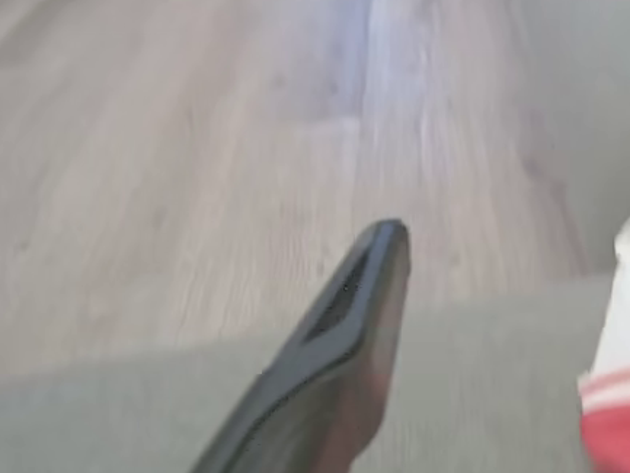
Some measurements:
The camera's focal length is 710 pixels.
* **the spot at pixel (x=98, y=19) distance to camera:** 1604 mm
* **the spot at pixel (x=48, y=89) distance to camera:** 1403 mm
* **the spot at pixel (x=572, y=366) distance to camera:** 271 mm
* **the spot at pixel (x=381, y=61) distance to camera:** 1244 mm
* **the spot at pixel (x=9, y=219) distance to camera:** 1120 mm
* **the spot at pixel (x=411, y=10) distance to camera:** 1375 mm
